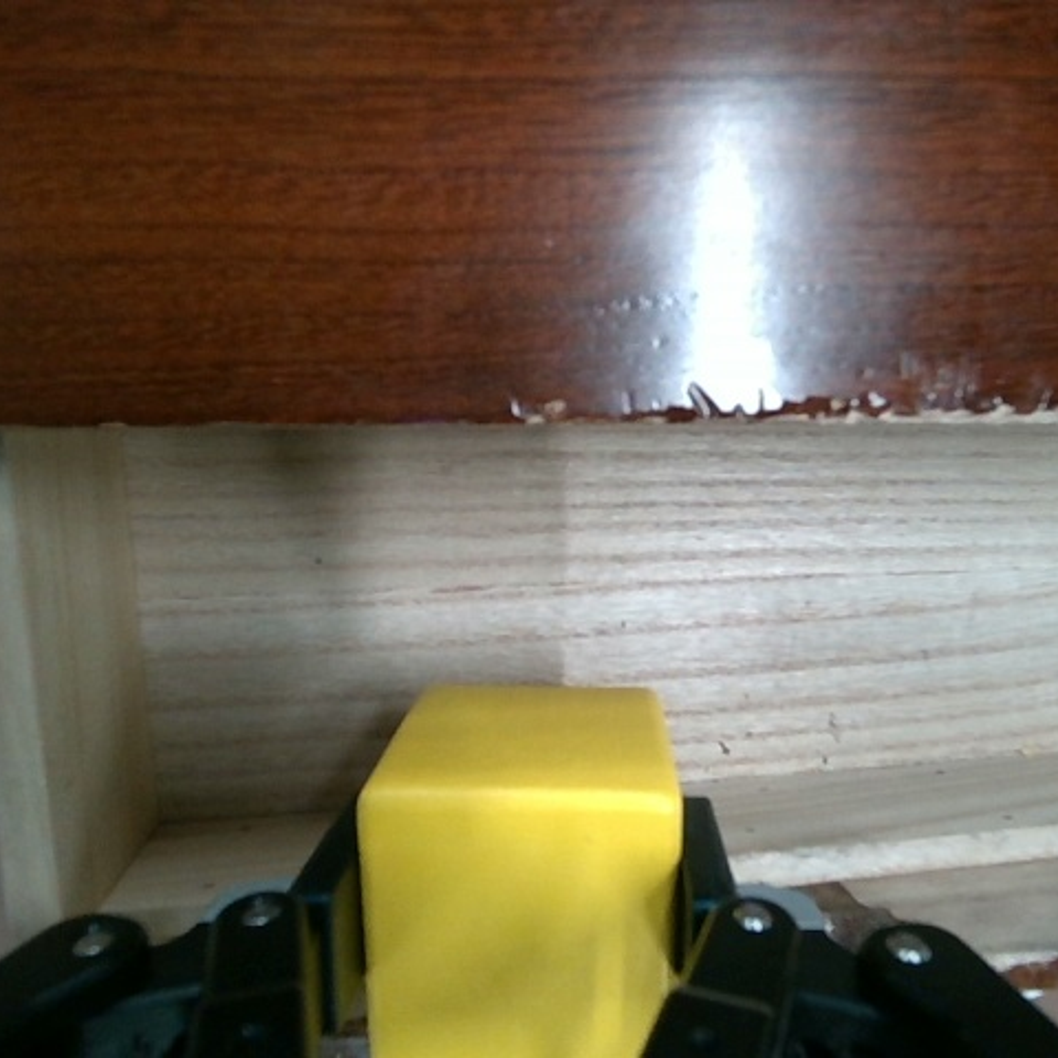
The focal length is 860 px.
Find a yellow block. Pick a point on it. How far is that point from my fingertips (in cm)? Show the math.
Where the fingertips would meet: at (535, 843), depth ≈ 16.4 cm
Yellow block: at (521, 810), depth ≈ 13.2 cm
Forward = object depth − fingertip depth = 13.2 − 16.4 = -3.2 cm
Right of the fingertips ≈ 0.0 cm
Down from the fingertips ≈ -1.7 cm
Distance = √(forward² + right² + down²) = √((-3.2)² + 0.0² + (-1.7)²) = 3.6 cm
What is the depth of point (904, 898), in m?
0.19
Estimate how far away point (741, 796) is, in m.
0.22
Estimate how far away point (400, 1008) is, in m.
0.14
